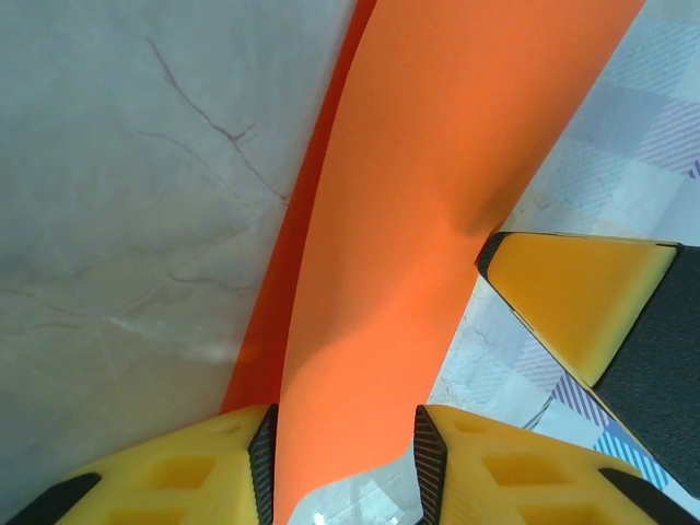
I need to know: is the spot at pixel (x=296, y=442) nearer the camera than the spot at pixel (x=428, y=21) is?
no
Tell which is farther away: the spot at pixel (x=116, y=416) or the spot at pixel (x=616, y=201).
spot at pixel (x=616, y=201)
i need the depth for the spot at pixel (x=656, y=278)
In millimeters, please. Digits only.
91
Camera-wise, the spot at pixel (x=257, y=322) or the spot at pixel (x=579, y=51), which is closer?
spot at pixel (x=257, y=322)
